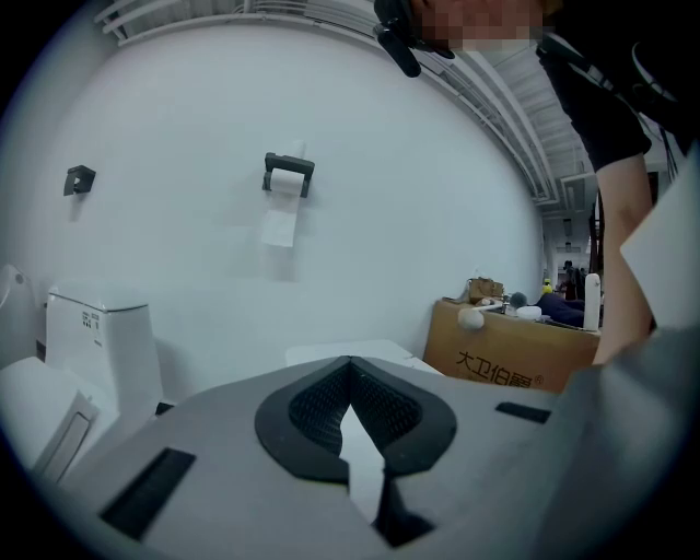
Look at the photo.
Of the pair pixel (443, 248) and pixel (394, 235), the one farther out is pixel (443, 248).
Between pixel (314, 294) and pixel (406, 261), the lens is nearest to pixel (314, 294).
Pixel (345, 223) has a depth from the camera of 628 millimeters.
